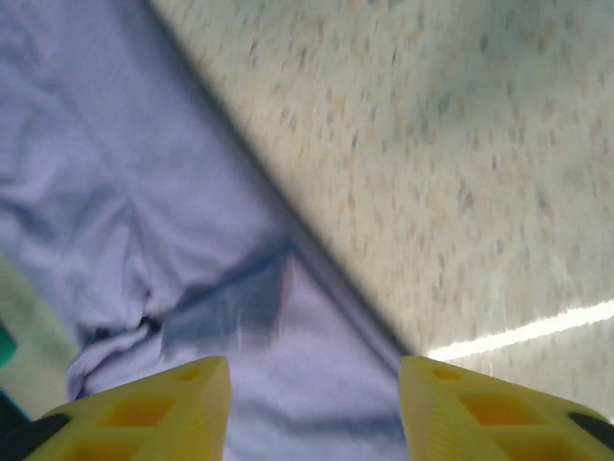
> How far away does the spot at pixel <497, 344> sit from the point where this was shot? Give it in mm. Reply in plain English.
The distance between the lens and the spot at pixel <497, 344> is 151 millimeters.
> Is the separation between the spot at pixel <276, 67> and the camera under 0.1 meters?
no
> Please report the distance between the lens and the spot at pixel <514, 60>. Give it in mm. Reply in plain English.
Looking through the camera, the spot at pixel <514, 60> is about 106 millimeters away.
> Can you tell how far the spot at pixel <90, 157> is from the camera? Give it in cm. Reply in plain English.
In camera coordinates, the spot at pixel <90, 157> has a depth of 21.8 centimeters.
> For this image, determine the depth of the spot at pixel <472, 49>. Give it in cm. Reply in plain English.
Seen from the camera, the spot at pixel <472, 49> lies at a depth of 11.0 centimeters.
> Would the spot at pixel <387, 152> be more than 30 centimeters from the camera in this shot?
no
